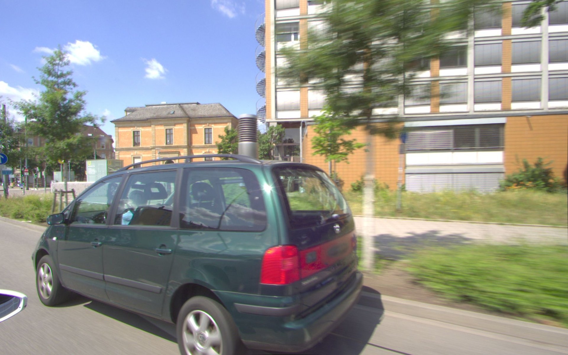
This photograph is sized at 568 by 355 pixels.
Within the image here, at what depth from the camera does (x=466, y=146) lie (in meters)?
18.5

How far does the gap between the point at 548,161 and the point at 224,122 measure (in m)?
38.5

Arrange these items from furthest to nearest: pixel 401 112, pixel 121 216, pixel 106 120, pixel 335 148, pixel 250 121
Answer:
pixel 335 148
pixel 250 121
pixel 106 120
pixel 401 112
pixel 121 216

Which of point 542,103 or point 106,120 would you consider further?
point 542,103

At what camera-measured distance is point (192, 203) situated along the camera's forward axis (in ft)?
15.5

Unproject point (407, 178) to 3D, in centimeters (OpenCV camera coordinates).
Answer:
(803, -29, 1893)

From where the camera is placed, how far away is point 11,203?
46.5 ft

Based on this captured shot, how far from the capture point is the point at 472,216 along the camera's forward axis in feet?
29.7

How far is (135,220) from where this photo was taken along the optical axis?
269 centimetres

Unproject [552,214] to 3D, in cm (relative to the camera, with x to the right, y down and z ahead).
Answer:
(818, 93, 887)

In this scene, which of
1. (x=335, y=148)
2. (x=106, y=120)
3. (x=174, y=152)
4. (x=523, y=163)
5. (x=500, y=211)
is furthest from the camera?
(x=174, y=152)

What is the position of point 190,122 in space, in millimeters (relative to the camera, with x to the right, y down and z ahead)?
(-14946, -9303, 46253)

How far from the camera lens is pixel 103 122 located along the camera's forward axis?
10784mm

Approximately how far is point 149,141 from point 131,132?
354 cm

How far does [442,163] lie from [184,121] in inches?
1506

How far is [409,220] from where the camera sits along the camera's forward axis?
932cm

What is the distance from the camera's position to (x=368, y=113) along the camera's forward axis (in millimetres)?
4544

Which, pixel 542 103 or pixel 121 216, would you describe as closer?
pixel 121 216

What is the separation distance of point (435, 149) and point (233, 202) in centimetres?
1910

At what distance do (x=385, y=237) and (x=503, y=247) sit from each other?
7.70 feet

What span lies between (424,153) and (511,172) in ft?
16.5

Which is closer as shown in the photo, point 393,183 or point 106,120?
point 106,120

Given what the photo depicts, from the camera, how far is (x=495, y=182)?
17.9m
